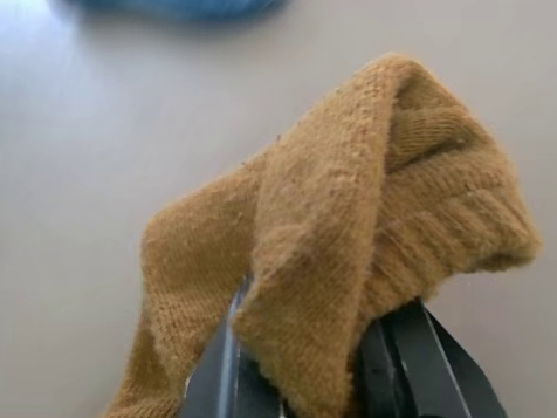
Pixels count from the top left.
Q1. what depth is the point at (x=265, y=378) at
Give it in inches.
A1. Roughly 2.3 in from the viewpoint.

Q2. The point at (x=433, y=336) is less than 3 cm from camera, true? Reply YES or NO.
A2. NO

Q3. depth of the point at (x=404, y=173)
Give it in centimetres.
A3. Maybe 7.8 cm.

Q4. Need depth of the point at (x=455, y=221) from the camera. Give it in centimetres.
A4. Roughly 7.2 cm from the viewpoint.

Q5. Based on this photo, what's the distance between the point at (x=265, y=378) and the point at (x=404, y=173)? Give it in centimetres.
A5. Close to 4.1 cm.

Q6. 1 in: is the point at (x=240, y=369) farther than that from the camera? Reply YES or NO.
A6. YES

